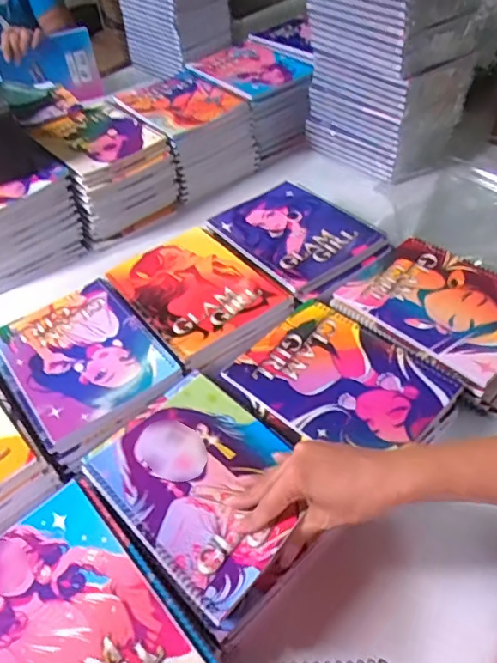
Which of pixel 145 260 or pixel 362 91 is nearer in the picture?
pixel 145 260

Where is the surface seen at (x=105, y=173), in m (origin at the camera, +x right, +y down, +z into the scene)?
(-0.202, -0.222, 0.770)

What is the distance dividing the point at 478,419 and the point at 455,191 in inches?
16.21

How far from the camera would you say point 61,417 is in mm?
550

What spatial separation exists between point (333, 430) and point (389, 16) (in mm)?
559

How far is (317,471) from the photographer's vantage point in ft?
1.33

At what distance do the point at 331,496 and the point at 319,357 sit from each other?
197 millimetres

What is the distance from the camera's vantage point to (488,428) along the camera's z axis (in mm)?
576

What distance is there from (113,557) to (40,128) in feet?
2.25

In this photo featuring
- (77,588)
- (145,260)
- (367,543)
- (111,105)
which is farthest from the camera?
(111,105)

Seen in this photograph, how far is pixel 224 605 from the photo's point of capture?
402 mm

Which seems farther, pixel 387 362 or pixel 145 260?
pixel 145 260

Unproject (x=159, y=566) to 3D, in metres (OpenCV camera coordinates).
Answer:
(-0.072, 0.189, 0.441)

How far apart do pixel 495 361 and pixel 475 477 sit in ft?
0.69

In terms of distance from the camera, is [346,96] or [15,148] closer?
[15,148]

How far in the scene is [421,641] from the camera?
43.1 centimetres

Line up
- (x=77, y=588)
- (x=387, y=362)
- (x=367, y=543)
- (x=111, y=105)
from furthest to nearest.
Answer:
(x=111, y=105) → (x=387, y=362) → (x=367, y=543) → (x=77, y=588)

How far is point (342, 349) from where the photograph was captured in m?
0.58

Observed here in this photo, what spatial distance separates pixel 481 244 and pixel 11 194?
2.118ft

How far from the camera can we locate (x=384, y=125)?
0.82 metres

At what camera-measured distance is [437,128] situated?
85.5 centimetres

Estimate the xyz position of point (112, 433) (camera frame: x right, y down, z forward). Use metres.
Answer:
(-0.139, 0.104, 0.557)

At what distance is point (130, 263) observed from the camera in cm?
70.6
